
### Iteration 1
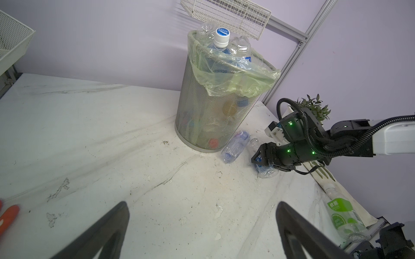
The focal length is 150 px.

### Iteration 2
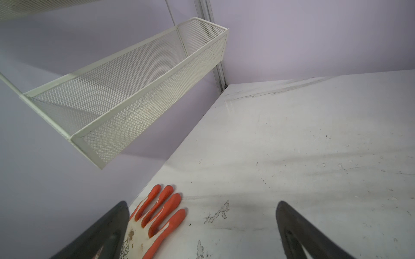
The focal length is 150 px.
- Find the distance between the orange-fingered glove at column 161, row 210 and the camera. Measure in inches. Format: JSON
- {"estimate_in": 9.4}
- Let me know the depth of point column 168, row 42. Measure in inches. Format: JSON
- {"estimate_in": 13.7}
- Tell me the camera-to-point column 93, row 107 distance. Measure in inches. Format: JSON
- {"estimate_in": 9.7}
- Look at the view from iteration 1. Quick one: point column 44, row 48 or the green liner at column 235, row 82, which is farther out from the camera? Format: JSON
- {"estimate": "point column 44, row 48"}
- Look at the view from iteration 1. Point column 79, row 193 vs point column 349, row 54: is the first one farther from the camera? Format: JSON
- {"estimate": false}
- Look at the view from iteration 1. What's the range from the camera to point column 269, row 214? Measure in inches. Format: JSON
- {"estimate_in": 16.2}
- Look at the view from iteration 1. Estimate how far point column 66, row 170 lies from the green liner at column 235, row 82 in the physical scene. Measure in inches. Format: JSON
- {"estimate_in": 16.3}
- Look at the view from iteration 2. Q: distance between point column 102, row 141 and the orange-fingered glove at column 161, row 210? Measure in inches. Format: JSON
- {"estimate_in": 5.7}
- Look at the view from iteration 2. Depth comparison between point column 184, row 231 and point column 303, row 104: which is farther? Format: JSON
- {"estimate": "point column 303, row 104"}
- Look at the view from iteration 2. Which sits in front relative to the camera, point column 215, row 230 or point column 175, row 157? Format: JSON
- {"estimate": "point column 215, row 230"}
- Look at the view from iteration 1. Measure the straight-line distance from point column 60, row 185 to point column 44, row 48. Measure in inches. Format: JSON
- {"estimate_in": 17.8}
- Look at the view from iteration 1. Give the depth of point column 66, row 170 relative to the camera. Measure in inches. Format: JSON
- {"estimate_in": 12.7}
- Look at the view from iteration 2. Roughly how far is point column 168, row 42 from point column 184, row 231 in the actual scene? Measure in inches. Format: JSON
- {"estimate_in": 14.3}
